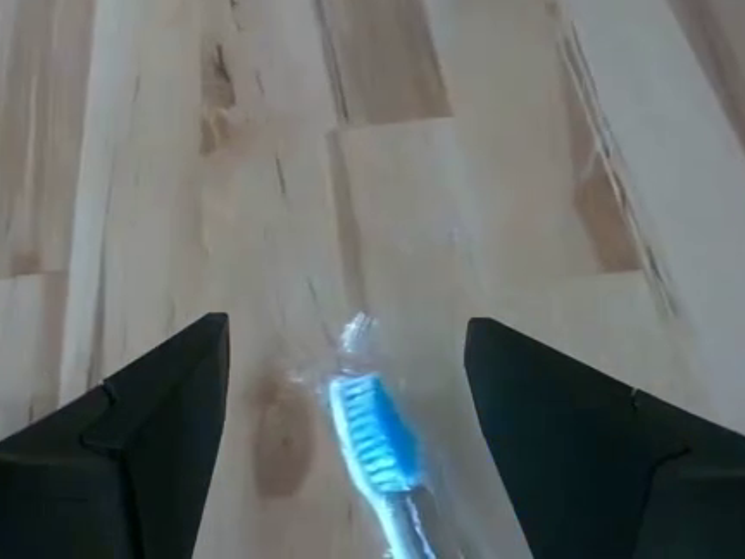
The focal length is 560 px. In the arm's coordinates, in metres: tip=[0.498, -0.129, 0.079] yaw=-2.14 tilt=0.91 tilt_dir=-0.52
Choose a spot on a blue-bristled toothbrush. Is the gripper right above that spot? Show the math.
Blue-bristled toothbrush: pixel (378, 444)
Where the gripper would land: (347, 412)
Gap right in the picture ≈ 0.008 m
Gap up in the picture ≈ -0.008 m
Picture right, in the arm's axes = (cos(yaw), sin(yaw)) = (cos(-2.14), sin(-2.14)) = (-0.539, -0.842)
Picture up, in the arm's axes = (-sin(yaw), cos(yaw)) = (0.842, -0.539)
Move = gap right × picture right + gap up × picture up = 0.008 × (-0.539, -0.842) + (-0.008) × (0.842, -0.539) = (-0.011, -0.002) m
Target = tip + move = (0.498, -0.129) + (-0.011, -0.002) = (0.487, -0.131) m
Length of the move = √((-0.011)² + (-0.002)²) = 0.011 m
Lined up (within 0.02 m)? 0.011 < 0.02, so yes
